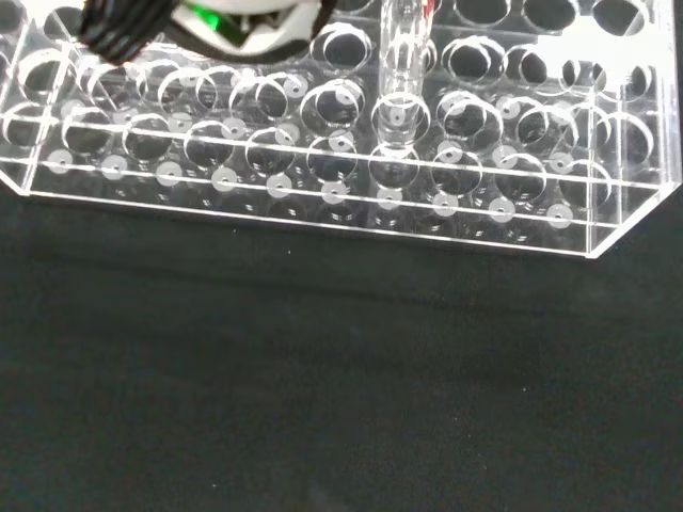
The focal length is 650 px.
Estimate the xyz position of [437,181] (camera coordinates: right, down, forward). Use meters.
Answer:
(0.039, -0.032, 0.278)

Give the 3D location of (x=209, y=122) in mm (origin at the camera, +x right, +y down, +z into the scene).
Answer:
(-58, -58, 281)

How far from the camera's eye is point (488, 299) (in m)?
0.272

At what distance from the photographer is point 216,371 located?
0.261 meters

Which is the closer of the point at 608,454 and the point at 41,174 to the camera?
the point at 608,454

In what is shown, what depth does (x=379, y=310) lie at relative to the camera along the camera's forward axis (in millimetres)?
270

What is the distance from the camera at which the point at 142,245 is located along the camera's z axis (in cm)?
27.8

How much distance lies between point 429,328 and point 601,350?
69mm

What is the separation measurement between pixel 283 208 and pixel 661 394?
0.171 meters

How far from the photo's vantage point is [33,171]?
11.21 inches

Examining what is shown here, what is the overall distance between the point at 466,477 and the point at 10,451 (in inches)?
6.87

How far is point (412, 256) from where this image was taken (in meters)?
0.277

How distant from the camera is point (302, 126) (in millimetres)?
274

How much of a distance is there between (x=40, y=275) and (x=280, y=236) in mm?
101

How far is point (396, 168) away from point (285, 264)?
6.3cm

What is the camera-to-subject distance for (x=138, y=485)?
248 millimetres

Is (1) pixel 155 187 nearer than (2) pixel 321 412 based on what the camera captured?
No

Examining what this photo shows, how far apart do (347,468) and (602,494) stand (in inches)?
3.79

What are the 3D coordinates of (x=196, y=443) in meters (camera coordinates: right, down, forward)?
(-0.057, 0.072, 0.253)

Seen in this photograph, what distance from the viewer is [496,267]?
0.906 ft
